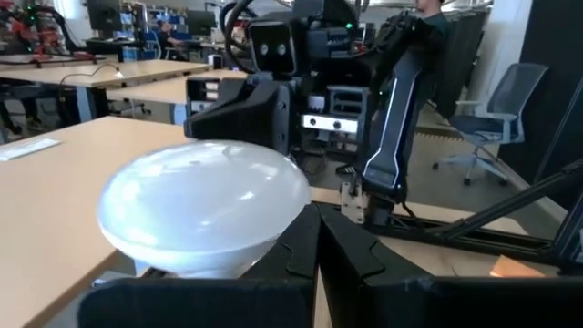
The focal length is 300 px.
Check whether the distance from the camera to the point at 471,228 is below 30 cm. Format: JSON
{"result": false}
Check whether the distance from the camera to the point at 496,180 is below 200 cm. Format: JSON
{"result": false}
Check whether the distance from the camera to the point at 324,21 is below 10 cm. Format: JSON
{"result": false}
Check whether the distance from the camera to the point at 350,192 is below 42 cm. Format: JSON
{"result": false}
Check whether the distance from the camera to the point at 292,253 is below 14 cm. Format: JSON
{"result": true}
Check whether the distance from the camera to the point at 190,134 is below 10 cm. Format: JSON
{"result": false}
